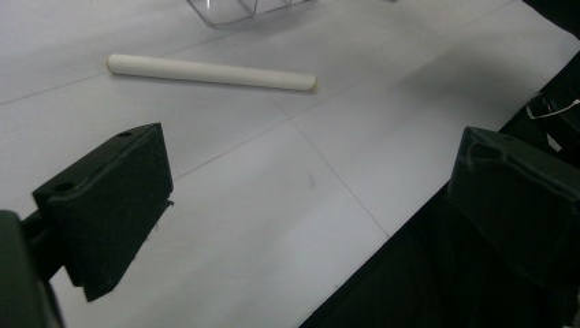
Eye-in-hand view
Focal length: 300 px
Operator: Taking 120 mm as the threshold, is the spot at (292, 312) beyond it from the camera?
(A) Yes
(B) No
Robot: A
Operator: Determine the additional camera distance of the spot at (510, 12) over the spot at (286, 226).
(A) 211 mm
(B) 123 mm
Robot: A
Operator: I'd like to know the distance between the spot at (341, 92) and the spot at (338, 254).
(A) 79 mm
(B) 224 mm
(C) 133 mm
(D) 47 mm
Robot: C
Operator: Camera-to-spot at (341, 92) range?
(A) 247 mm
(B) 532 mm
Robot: A
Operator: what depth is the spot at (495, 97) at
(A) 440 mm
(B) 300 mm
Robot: B
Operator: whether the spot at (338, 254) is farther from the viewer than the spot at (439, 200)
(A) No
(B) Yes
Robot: A
